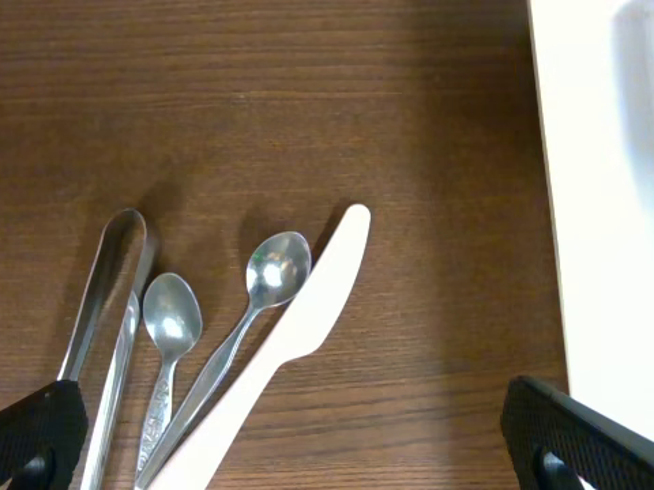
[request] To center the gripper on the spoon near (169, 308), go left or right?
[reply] With respect to the fingers, the spoon near (169, 308) is located on the left.
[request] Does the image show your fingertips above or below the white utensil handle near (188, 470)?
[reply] In the image, the fingertips are above the white utensil handle near (188, 470).
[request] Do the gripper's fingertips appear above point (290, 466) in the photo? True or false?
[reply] True.
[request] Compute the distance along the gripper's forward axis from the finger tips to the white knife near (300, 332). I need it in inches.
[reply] To be level with the white knife near (300, 332), the gripper must still advance 4 inches.
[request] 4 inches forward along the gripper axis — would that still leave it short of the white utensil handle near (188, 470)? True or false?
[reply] False.
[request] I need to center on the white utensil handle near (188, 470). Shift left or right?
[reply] Compared with the jaws, the white utensil handle near (188, 470) is off to the left.
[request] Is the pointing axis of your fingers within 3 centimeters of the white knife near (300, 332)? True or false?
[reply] False.
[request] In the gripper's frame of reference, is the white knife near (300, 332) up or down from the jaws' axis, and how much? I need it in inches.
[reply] The up/down offset of the white knife near (300, 332) from the tool axis, in the tool frame, is 2 inches down.
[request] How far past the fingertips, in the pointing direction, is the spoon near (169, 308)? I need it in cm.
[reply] The approach depth from the fingertips to the spoon near (169, 308) is about 9 centimeters.
